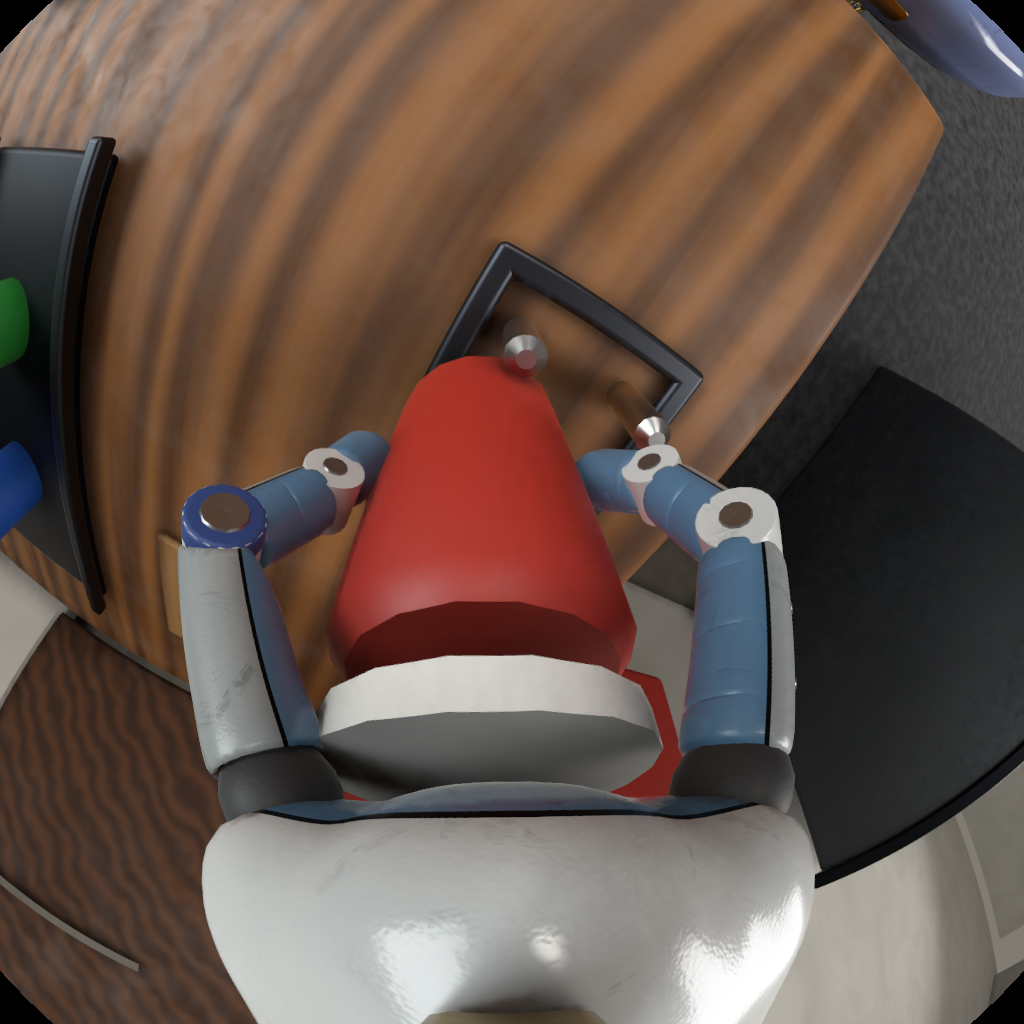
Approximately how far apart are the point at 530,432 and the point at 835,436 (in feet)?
4.684

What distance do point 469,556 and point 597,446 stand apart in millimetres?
166

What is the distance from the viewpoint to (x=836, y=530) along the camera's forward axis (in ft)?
3.117

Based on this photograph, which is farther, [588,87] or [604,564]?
[588,87]

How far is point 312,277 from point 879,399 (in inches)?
58.04

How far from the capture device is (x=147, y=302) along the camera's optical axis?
0.150 m

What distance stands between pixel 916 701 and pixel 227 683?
114.7cm

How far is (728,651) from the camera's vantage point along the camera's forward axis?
54mm

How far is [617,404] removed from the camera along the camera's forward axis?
0.595ft

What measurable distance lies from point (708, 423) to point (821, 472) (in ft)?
4.046

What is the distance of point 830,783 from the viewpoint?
2.089 feet

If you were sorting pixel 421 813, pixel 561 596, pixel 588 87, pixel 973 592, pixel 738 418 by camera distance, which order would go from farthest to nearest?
pixel 973 592 → pixel 738 418 → pixel 588 87 → pixel 561 596 → pixel 421 813

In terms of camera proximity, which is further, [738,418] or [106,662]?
[106,662]

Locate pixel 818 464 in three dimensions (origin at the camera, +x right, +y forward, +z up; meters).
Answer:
(0.997, 1.087, 0.154)

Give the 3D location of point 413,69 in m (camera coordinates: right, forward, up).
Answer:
(-0.044, 0.104, 0.196)

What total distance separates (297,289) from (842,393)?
1457mm

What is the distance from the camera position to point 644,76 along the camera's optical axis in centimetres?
10.5

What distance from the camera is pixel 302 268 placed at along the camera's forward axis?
0.156 metres

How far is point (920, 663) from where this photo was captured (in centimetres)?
57.3

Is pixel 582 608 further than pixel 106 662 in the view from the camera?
No

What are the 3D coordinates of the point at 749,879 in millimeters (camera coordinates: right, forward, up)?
(23, 24, -36)

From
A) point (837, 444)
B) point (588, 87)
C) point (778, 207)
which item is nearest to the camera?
point (588, 87)

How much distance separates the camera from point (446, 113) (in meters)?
0.119
